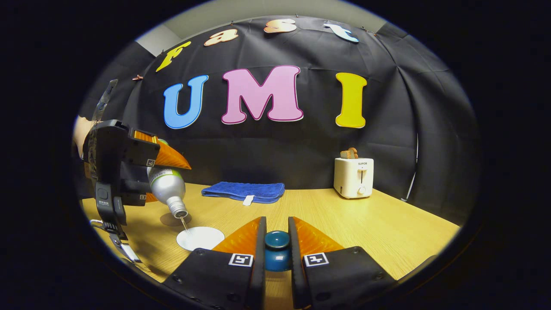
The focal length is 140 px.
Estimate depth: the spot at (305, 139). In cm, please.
61 centimeters
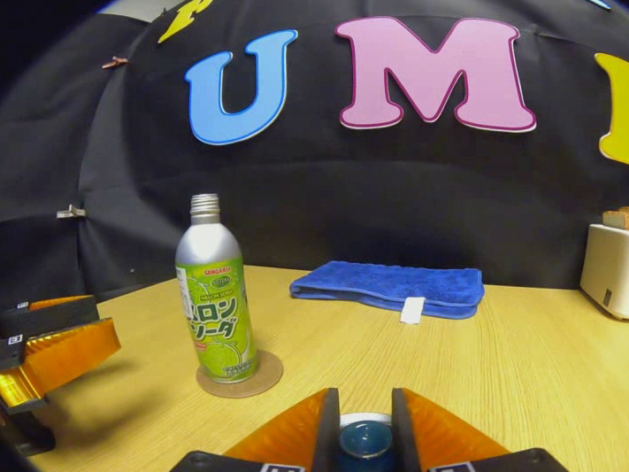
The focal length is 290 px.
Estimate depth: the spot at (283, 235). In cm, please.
71 centimeters
